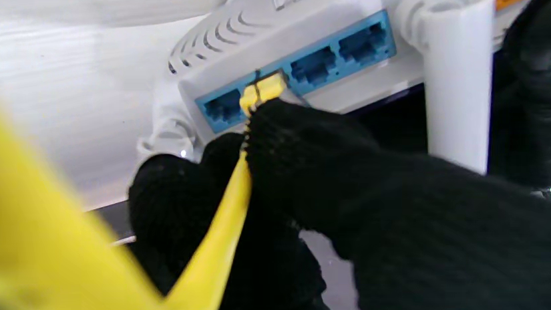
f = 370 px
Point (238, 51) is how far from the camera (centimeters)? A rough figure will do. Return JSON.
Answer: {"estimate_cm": 12}
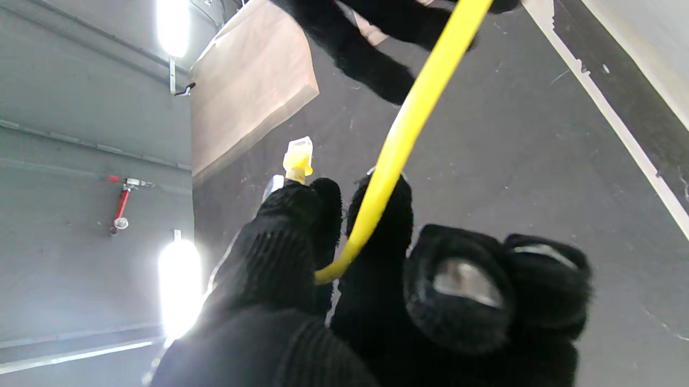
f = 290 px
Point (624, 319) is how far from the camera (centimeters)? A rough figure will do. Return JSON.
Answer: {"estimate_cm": 34}
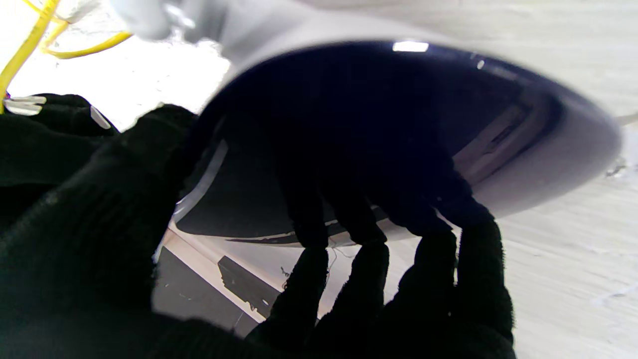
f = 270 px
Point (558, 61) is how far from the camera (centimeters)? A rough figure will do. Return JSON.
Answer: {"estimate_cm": 8}
